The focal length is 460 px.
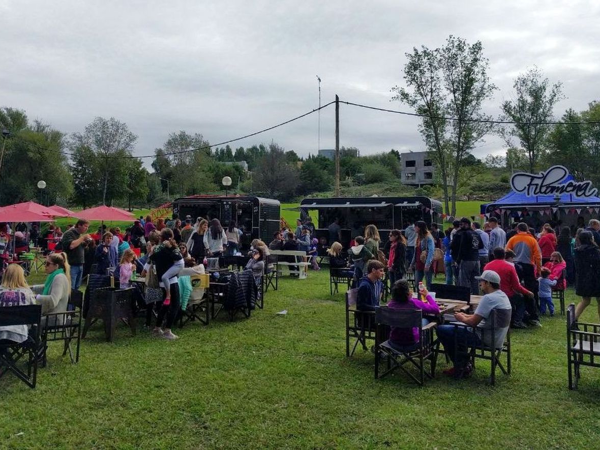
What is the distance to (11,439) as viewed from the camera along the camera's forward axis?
3419mm

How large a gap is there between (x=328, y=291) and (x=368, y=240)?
2.19 metres

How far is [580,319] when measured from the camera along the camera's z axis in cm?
775

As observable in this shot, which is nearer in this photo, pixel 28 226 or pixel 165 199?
pixel 28 226

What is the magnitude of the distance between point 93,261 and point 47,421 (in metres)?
6.24

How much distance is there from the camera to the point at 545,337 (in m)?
6.71

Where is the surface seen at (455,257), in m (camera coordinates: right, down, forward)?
(2.72, 0.57, 8.14)

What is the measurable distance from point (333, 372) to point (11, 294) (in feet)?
11.4

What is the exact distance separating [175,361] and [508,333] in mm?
3733

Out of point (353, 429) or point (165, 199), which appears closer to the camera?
point (353, 429)

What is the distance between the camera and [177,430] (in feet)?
12.0

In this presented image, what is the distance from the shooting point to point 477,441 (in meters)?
3.61

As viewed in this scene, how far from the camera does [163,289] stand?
641cm

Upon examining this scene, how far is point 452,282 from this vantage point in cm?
1044

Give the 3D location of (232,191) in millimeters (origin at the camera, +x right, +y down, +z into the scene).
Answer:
(-9826, -4881, 65695)

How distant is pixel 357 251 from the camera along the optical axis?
866 cm

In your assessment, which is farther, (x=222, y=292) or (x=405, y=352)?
(x=222, y=292)

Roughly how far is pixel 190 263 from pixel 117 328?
151cm

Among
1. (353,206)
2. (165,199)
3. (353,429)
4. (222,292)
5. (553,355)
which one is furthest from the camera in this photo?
(165,199)

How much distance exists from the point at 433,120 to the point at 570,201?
12659mm

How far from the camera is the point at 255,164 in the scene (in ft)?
249

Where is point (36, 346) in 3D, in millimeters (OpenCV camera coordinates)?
(-2597, 1194, 4360)

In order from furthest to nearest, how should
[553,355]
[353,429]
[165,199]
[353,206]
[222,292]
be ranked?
1. [165,199]
2. [353,206]
3. [222,292]
4. [553,355]
5. [353,429]
